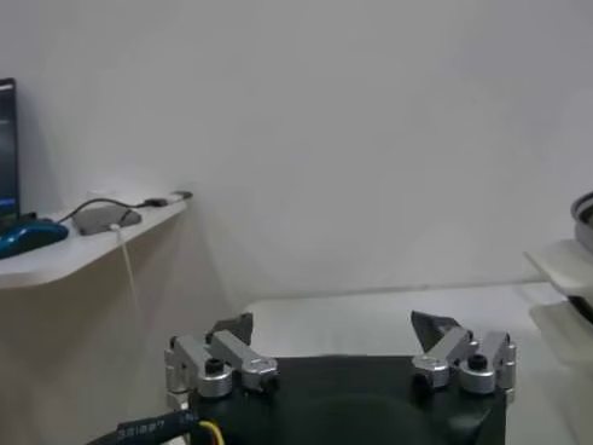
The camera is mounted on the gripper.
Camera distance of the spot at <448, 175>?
Its depth is about 66.0 centimetres.
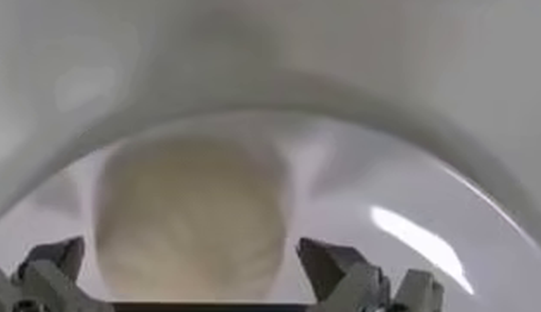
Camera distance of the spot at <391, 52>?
Its depth is about 28.7 centimetres.
